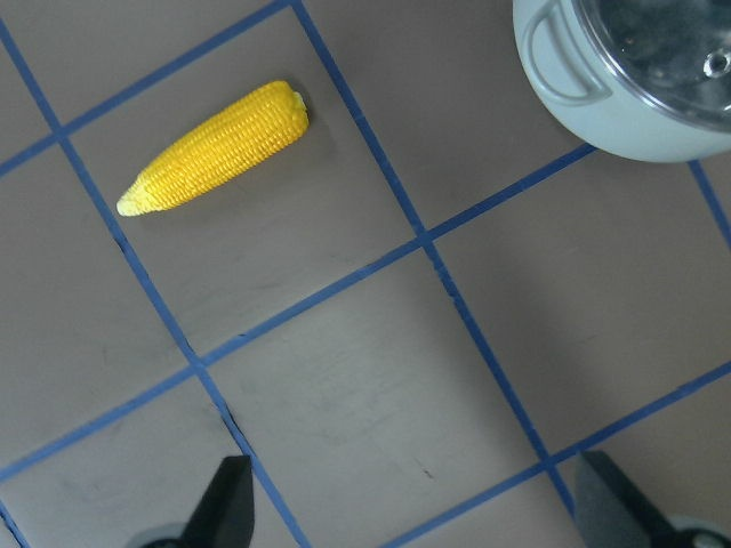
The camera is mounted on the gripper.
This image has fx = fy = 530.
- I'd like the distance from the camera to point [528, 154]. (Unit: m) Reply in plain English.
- 0.469 metres.
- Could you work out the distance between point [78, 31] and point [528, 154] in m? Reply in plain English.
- About 0.408 metres.
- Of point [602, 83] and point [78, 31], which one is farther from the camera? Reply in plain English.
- Point [78, 31], by depth.
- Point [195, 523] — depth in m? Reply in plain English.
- 0.112 metres or so.
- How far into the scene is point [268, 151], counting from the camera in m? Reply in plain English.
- 0.446 metres from the camera.
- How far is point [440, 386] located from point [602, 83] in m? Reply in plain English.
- ~0.286 metres
